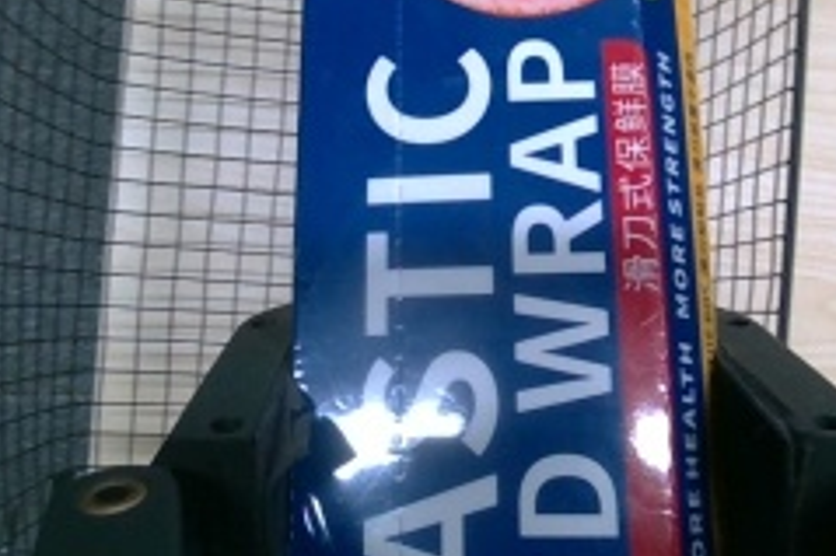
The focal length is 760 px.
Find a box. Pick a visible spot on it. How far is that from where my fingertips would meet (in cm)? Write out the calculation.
Where the fingertips would meet: pixel (485, 354), depth: about 11.2 cm
Box: pixel (487, 326), depth: about 8.4 cm
Forward = object depth - fingertip depth = 8.4 - 11.2 = -2.8 cm
Right of the fingertips: about -0.2 cm
Down from the fingertips: about -0.5 cm
Distance = sqrt(forward^2 + right^2 + down^2) = sqrt((-2.8)^2 + (-0.2)^2 + (-0.5)^2) = 2.9 cm
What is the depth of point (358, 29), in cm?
9.1
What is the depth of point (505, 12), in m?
0.09
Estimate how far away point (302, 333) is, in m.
0.09
